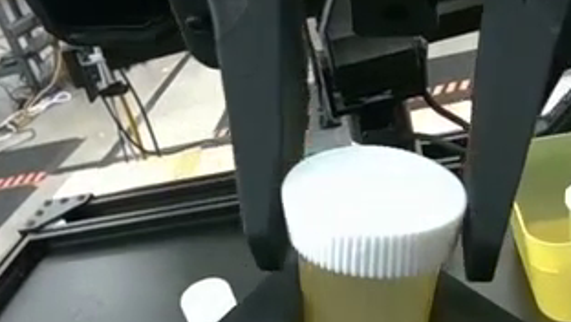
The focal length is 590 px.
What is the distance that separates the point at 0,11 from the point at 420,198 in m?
4.59

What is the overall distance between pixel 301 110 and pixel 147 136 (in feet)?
3.60

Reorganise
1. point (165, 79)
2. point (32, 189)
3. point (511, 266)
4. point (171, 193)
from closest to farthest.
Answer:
1. point (511, 266)
2. point (171, 193)
3. point (32, 189)
4. point (165, 79)

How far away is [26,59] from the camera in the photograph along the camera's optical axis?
411.6 cm

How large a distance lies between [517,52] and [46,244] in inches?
23.03

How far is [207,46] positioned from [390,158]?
6.9 centimetres

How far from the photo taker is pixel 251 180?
0.279 ft

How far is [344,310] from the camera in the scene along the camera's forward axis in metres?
0.08

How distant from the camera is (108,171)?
2.359 ft

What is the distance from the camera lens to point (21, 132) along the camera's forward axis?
373.6 centimetres

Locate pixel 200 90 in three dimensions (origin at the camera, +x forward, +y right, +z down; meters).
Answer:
(3.606, -0.507, -0.420)

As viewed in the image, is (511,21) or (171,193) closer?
(511,21)

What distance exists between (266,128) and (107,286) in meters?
0.46

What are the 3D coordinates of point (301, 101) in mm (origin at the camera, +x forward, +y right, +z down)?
(103, 3, -10)

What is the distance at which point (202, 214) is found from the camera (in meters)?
0.56

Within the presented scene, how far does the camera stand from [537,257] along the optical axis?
32.8 cm

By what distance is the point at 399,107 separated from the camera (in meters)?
0.51

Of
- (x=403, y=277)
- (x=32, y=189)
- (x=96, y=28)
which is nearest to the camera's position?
(x=403, y=277)

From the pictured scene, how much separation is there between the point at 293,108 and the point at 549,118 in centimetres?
44.8

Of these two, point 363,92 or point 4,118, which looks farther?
point 4,118

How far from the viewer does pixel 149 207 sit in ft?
2.01

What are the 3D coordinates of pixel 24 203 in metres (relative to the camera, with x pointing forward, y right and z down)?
(2.775, -1.205, 0.201)
